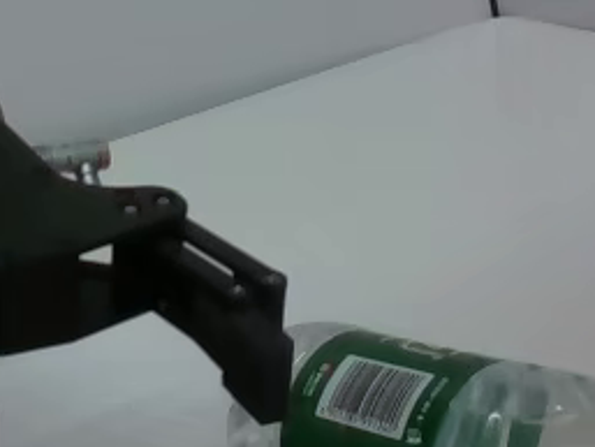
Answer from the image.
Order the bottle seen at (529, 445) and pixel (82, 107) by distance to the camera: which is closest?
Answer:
the bottle seen at (529, 445)
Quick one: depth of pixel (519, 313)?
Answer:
0.562 m
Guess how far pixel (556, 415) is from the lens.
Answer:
0.372 m
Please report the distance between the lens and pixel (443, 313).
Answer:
0.576 m
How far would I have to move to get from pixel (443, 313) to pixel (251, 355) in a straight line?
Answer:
0.279 m
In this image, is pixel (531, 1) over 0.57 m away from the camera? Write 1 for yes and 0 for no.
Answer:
1
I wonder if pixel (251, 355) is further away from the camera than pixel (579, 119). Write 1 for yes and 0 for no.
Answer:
0
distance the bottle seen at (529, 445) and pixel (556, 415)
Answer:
0.011 m
